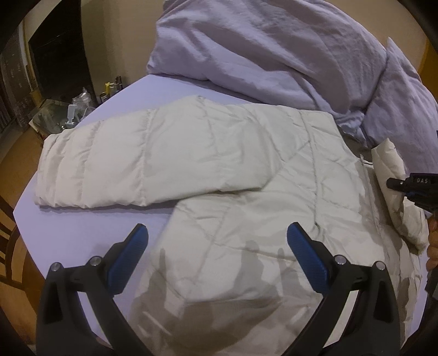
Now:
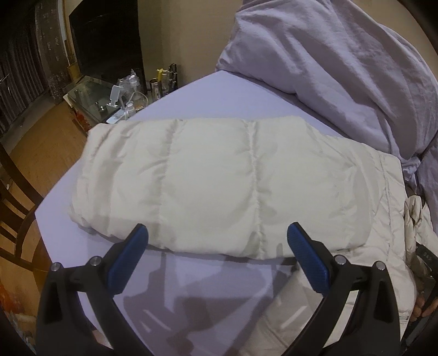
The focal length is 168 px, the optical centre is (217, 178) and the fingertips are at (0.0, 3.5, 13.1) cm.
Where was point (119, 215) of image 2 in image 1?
[60, 189]
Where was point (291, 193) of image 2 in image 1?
[167, 151]
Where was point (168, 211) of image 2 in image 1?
[87, 181]
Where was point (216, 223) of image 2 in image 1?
[112, 182]
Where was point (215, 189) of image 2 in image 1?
[114, 160]
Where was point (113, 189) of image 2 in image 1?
[58, 175]
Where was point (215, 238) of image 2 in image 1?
[111, 191]
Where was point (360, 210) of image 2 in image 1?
[248, 156]
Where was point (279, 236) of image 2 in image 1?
[154, 185]
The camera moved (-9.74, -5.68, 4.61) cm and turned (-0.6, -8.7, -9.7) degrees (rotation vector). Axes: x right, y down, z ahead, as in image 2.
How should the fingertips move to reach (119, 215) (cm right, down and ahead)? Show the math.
In image 1: (60, 189)
Lens distortion: too large to triangulate
Depth ~ 14.0 cm
Right of the camera ~ -9.6 cm
Down from the camera ~ 3.6 cm
From the fingertips = (right, down, depth) - fingertips = (-9.6, 3.6, 14.0) - (0.0, 3.5, 13.1) = (-9.6, 0.1, 0.9) cm
Between the fingers? no
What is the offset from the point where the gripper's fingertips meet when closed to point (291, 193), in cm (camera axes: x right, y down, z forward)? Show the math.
In image 1: (167, 151)
Lens distortion: too large to triangulate
Depth ~ 15.4 cm
Right of the camera ~ 7.3 cm
Down from the camera ~ 1.5 cm
From the fingertips = (right, down, depth) - fingertips = (7.3, 1.5, 15.4) - (0.0, 3.5, 13.1) = (7.3, -2.0, 2.3) cm
Between the fingers? no
